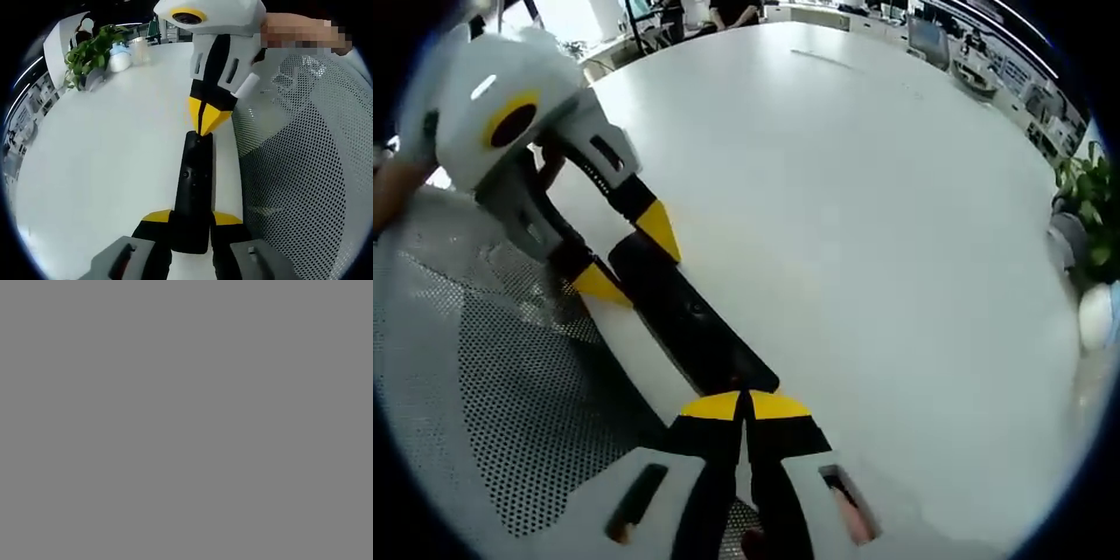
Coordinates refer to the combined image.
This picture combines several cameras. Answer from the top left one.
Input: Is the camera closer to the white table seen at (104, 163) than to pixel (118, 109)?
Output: yes
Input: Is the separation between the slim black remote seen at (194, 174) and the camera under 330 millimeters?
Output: yes
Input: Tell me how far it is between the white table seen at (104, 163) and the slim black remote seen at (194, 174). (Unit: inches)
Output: 5.7 inches
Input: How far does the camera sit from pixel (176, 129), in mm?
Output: 196 millimeters
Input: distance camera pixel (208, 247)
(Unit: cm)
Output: 9.1 centimeters
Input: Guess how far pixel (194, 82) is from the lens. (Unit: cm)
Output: 13.3 centimeters
